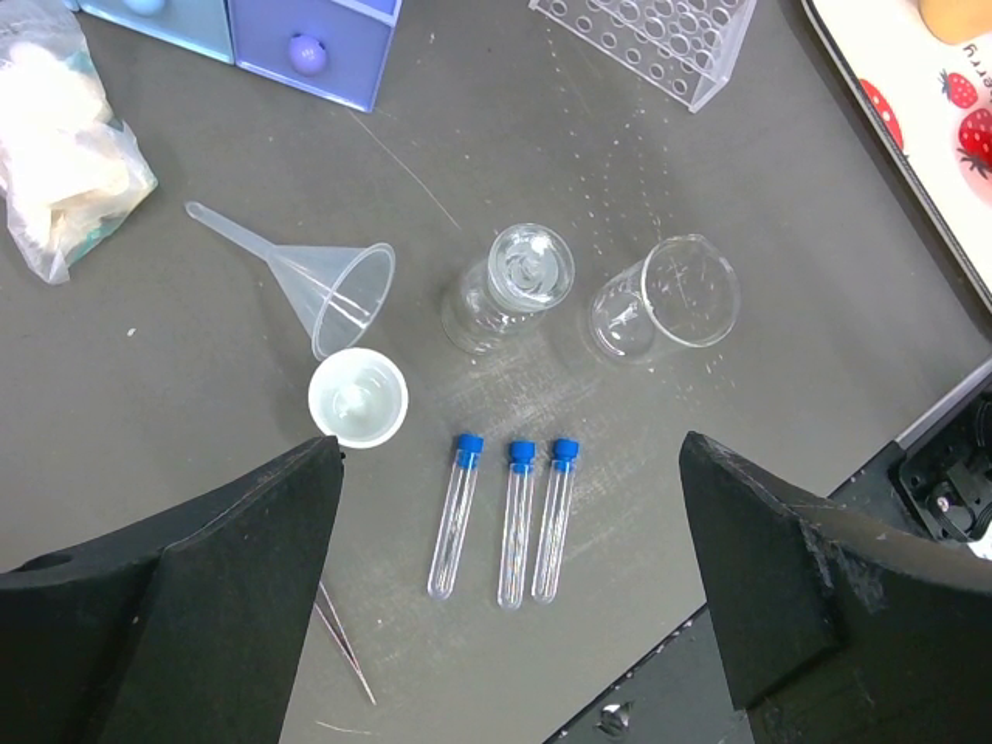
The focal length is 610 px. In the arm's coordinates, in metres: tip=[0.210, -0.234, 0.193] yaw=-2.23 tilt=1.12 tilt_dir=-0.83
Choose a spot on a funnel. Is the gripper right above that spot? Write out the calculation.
Funnel: pixel (326, 285)
Going straight down, the gripper lands at: (404, 480)
Offset right in the image ≈ -0.045 m
Offset up in the image ≈ 0.081 m
Image right, in the arm's axes = (cos(yaw), sin(yaw)) = (cos(-2.23), sin(-2.23)) = (-0.612, -0.790)
Image up, in the arm's axes = (-sin(yaw), cos(yaw)) = (0.790, -0.612)
Move = offset right × image right + offset up × image up = -0.045 × (-0.612, -0.790) + 0.081 × (0.790, -0.612) = (0.092, -0.014) m
New position = tip + move = (0.210, -0.234) + (0.092, -0.014) = (0.302, -0.248) m
Length of the move = √(0.092² + (-0.014)²) = 0.093 m
Lined up (within 0.02 m)? 0.093 ≥ 0.02, so no
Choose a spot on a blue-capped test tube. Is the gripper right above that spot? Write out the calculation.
Blue-capped test tube: pixel (470, 445)
Going straight down, the gripper lands at: (404, 480)
Offset right in the image ≈ 0.034 m
Offset up in the image ≈ 0.019 m
Image right, in the arm's axes = (cos(yaw), sin(yaw)) = (cos(-2.23), sin(-2.23)) = (-0.612, -0.790)
Image up, in the arm's axes = (-sin(yaw), cos(yaw)) = (0.790, -0.612)
Move = offset right × image right + offset up × image up = 0.034 × (-0.612, -0.790) + 0.019 × (0.790, -0.612) = (-0.006, -0.038) m
New position = tip + move = (0.210, -0.234) + (-0.006, -0.038) = (0.204, -0.272) m
Length of the move = √((-0.006)² + (-0.038)²) = 0.038 m
Lined up (within 0.02 m)? 0.038 ≥ 0.02, so no
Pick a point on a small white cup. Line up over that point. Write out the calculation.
Small white cup: pixel (360, 399)
Going straight down, the gripper lands at: (404, 480)
Offset right in the image ≈ -0.026 m
Offset up in the image ≈ 0.037 m
Image right, in the arm's axes = (cos(yaw), sin(yaw)) = (cos(-2.23), sin(-2.23)) = (-0.612, -0.790)
Image up, in the arm's axes = (-sin(yaw), cos(yaw)) = (0.790, -0.612)
Move = offset right × image right + offset up × image up = -0.026 × (-0.612, -0.790) + 0.037 × (0.790, -0.612) = (0.045, -0.002) m
New position = tip + move = (0.210, -0.234) + (0.045, -0.002) = (0.255, -0.236) m
Length of the move = √(0.045² + (-0.002)²) = 0.045 m
Lined up before moving (within 0.02 m)? 0.045 ≥ 0.02, so no
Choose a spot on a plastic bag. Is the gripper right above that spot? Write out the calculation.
Plastic bag: pixel (73, 169)
Going straight down, the gripper lands at: (404, 480)
Offset right in the image ≈ -0.152 m
Offset up in the image ≈ 0.128 m
Image right, in the arm's axes = (cos(yaw), sin(yaw)) = (cos(-2.23), sin(-2.23)) = (-0.612, -0.790)
Image up, in the arm's axes = (-sin(yaw), cos(yaw)) = (0.790, -0.612)
Move = offset right × image right + offset up × image up = -0.152 × (-0.612, -0.790) + 0.128 × (0.790, -0.612) = (0.194, 0.042) m
New position = tip + move = (0.210, -0.234) + (0.194, 0.042) = (0.404, -0.192) m
Length of the move = √(0.194² + 0.042²) = 0.198 m
Lined up (within 0.02 m)? 0.198 ≥ 0.02, so no
